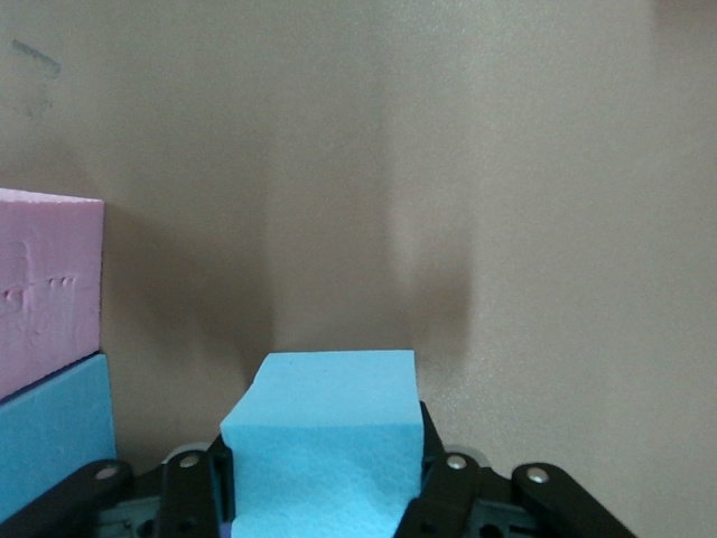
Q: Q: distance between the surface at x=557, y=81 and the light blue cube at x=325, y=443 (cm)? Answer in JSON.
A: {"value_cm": 14.6}
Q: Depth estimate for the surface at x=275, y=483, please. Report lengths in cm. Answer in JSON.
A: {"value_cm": 12.2}
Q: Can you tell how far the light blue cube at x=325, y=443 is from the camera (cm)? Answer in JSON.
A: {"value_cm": 11.9}
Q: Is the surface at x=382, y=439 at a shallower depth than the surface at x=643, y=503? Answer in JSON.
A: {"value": true}
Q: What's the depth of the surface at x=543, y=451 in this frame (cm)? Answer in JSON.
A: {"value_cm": 17.5}
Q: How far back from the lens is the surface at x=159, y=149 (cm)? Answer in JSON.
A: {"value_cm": 16.7}
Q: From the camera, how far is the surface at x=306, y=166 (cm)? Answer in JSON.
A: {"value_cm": 16.5}
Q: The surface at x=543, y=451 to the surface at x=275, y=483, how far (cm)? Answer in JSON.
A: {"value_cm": 11.3}
